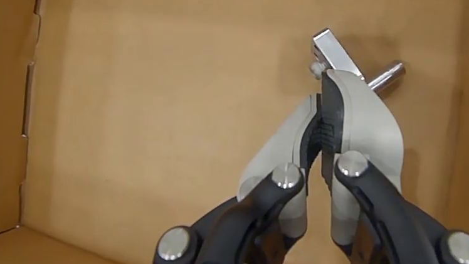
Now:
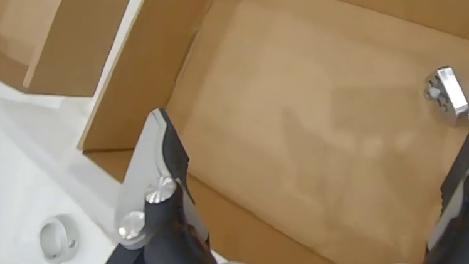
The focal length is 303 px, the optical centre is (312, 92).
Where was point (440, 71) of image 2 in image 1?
[317, 39]
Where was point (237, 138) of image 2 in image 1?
[113, 187]
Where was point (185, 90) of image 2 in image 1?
[40, 143]
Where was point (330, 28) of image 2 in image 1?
[184, 16]
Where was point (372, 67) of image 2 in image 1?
[246, 52]
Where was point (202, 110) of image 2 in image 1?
[65, 163]
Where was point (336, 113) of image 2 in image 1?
[218, 124]
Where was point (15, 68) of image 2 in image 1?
out of view
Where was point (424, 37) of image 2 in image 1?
out of view
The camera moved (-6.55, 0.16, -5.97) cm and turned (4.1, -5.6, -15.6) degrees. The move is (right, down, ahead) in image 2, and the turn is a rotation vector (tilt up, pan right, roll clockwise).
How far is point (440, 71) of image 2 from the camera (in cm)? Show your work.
Same point in image 1: (317, 39)
Lens distortion: small
Corrected for the turn = (317, 39) rotated by (-4.1, 5.6, 15.6) degrees = (357, 68)
Disparity in x = 357 - 440 = -83 px
Pixels from centre = 357 - 312 = 45 px
Depth = (focal length * move right - pixels from centre * move ahead) / disparity = (303 * (-6.55) - 45 * (-5.97)) / (-83) = (-1984.65 - (-268.65)) / (-83) = -1716 / (-83) = 20.7 cm
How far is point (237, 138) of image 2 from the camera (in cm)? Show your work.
Same point in image 1: (113, 187)
Lens distortion: too large to triangulate
Depth by eye ~ 26.9 cm
